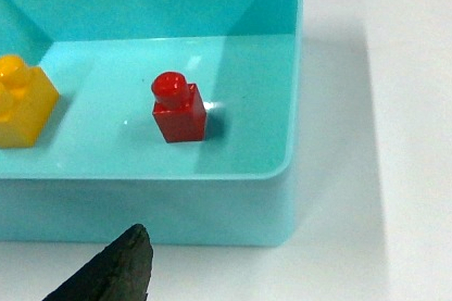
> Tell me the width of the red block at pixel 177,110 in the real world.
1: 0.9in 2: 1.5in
2
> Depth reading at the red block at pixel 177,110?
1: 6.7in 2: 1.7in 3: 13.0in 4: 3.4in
3
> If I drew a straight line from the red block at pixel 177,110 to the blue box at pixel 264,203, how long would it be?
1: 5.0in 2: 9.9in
1
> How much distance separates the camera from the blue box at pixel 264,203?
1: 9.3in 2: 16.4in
1
